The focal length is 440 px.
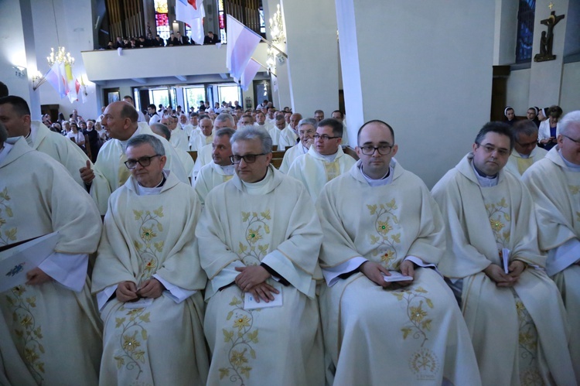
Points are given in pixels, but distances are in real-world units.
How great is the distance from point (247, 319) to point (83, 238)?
1246mm

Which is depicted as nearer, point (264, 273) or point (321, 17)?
point (264, 273)

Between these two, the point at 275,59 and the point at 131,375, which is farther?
the point at 275,59

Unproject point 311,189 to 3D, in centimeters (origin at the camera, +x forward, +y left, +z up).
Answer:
(489, -24, 3)

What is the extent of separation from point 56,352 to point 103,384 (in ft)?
1.54

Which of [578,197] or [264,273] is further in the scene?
[578,197]

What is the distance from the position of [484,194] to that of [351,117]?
2211mm

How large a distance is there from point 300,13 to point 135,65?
1495 centimetres

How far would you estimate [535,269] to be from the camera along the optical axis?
3.07 meters

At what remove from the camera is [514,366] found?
2807mm

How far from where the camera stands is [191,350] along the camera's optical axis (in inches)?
113

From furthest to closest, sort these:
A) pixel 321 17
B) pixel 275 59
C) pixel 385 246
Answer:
pixel 275 59 > pixel 321 17 > pixel 385 246

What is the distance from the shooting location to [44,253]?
273 cm

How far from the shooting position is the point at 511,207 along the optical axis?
10.6 ft

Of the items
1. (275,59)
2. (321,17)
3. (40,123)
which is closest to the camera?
(40,123)

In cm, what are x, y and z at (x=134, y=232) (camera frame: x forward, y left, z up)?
(310, 110, -28)

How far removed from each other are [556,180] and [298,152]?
3.18 metres

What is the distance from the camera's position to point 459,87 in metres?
4.52

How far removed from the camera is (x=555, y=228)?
325 centimetres

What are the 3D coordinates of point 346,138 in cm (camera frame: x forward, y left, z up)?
(912, -117, 115)

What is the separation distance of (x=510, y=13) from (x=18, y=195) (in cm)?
1673

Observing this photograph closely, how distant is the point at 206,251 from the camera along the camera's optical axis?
9.84 ft

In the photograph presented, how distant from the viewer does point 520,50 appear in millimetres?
15172
